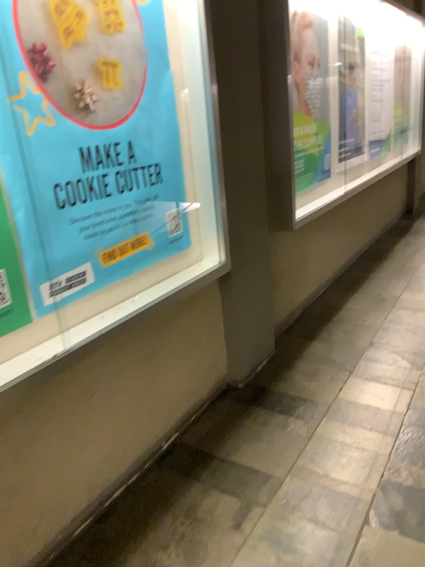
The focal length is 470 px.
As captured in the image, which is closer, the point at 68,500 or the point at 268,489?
the point at 68,500

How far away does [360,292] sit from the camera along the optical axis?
12.2 ft

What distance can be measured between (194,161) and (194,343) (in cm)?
87

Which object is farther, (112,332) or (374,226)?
(374,226)

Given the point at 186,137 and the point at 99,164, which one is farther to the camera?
the point at 186,137

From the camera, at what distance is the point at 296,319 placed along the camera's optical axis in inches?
132

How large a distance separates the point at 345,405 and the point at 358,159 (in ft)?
8.22

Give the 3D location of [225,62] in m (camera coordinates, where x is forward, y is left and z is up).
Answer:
(2.16, -0.07, 0.99)

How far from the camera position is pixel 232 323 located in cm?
249

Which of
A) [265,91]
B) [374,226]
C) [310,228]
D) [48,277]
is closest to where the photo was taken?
[48,277]

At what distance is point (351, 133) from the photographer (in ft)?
12.9

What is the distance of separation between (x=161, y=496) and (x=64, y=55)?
1.63m

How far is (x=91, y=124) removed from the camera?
1.56 metres

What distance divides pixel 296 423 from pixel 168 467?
640mm

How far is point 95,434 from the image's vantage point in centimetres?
178

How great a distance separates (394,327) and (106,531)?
214 centimetres

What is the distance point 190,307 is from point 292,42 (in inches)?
63.1

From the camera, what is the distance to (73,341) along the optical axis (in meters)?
1.45

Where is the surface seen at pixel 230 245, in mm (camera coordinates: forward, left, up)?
(2361, -94, 158)

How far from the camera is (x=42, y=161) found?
141 cm

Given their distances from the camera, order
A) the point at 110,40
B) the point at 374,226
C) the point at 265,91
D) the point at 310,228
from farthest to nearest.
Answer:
the point at 374,226 > the point at 310,228 > the point at 265,91 > the point at 110,40

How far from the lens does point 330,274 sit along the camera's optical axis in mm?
3979

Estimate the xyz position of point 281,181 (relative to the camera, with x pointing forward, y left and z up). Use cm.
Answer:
(269, -40, 55)
